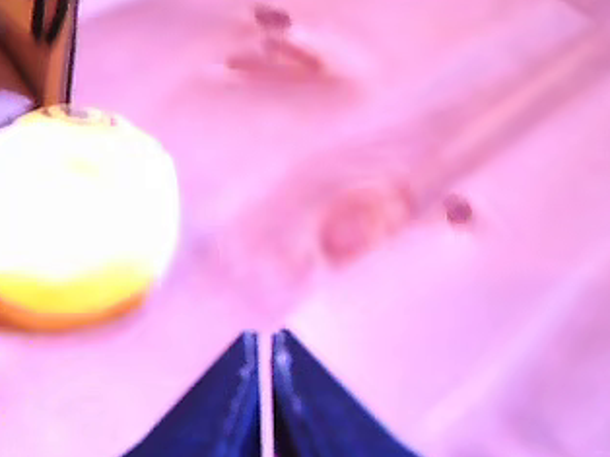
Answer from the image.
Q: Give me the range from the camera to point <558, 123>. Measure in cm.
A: 35.2 cm
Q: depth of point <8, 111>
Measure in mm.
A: 267 mm
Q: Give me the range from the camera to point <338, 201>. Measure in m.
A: 0.296 m
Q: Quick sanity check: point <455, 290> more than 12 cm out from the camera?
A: Yep
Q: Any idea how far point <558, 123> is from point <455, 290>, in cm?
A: 10.4 cm
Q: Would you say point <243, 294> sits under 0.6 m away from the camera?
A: Yep
